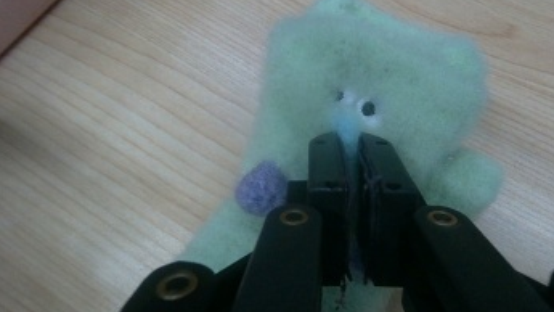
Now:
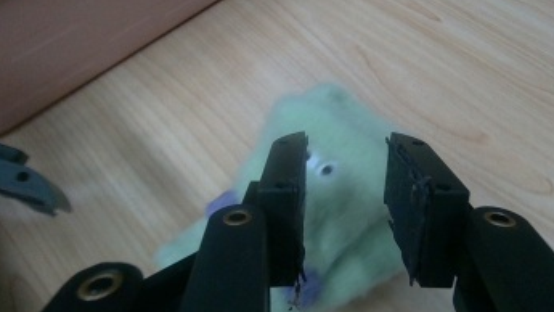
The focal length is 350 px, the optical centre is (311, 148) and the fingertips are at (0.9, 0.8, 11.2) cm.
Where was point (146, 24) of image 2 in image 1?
out of view
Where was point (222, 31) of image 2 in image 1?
out of view
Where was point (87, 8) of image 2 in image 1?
out of view
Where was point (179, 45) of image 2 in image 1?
out of view
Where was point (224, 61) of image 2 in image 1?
[170, 2]
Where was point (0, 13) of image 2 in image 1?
out of view
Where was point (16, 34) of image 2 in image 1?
out of view
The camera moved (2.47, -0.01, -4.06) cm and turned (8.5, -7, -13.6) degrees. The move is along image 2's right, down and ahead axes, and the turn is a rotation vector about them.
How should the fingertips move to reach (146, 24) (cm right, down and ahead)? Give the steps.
Match in image 1: out of view, so can't triangulate
Depth ≈ 22.4 cm
Right of the camera = (x − centre x) × depth / focal length = (146 − 311) × 22.4 / 350 = -10.6 cm
Down from the camera = (y − centre y) × depth / focal length = (24 − 148) × 22.4 / 350 = -7.9 cm
From the fingertips = (right, down, depth) − fingertips = (-10.6, -7.9, 22.4) − (0.9, 0.8, 11.2) = (-11.5, -8.7, 11.2) cm
Between the fingers? no
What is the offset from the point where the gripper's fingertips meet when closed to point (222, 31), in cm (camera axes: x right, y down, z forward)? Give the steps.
Match in image 1: out of view, so can't triangulate
Depth ≈ 24.1 cm
Right of the camera = (x − centre x) × depth / focal length = (222 − 311) × 24.1 / 350 = -6.1 cm
Down from the camera = (y − centre y) × depth / focal length = (31 − 148) × 24.1 / 350 = -8.1 cm
From the fingertips = (right, down, depth) − fingertips = (-6.1, -8.1, 24.1) − (0.9, 0.8, 11.2) = (-7.0, -8.9, 12.9) cm
Between the fingers? no
